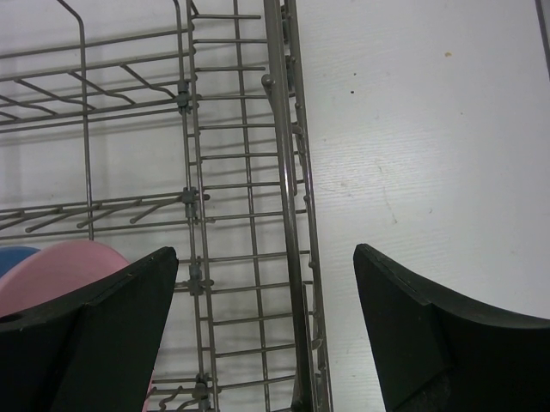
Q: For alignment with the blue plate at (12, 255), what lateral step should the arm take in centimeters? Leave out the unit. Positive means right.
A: -18
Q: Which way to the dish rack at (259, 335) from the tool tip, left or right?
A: left
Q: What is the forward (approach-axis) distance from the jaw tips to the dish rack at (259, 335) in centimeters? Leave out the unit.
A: 4
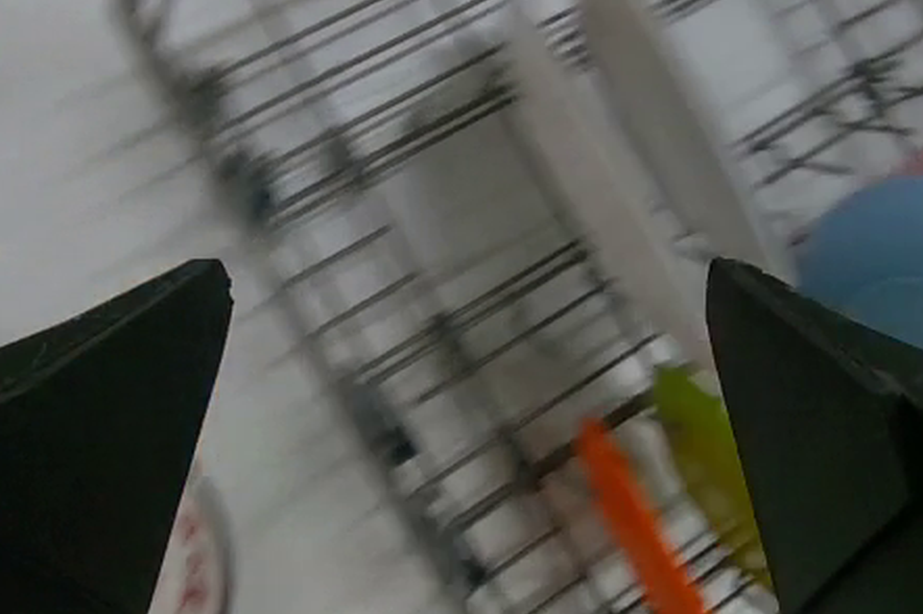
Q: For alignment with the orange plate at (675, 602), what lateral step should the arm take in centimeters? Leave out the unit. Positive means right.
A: +8
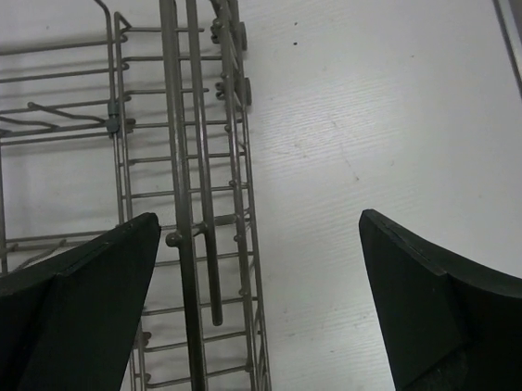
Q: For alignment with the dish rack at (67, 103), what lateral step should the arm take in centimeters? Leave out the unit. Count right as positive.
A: -19
